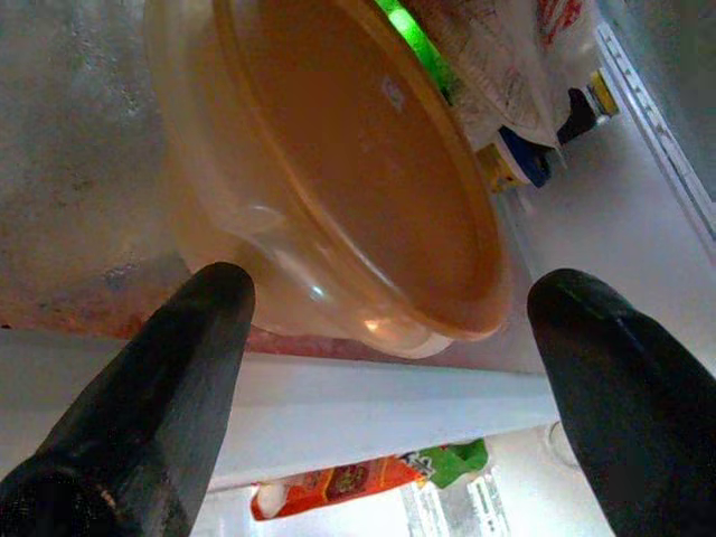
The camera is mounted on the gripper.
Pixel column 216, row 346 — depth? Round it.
8 centimeters

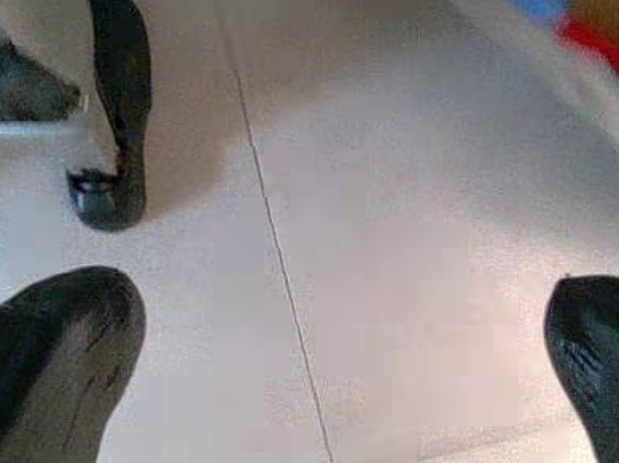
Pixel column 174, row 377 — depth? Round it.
67 centimeters

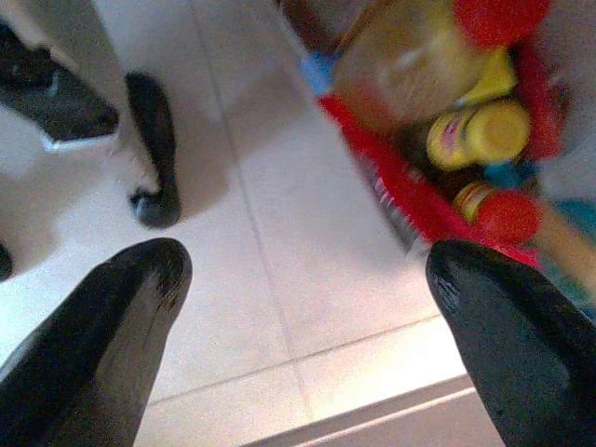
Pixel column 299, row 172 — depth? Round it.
60 centimeters

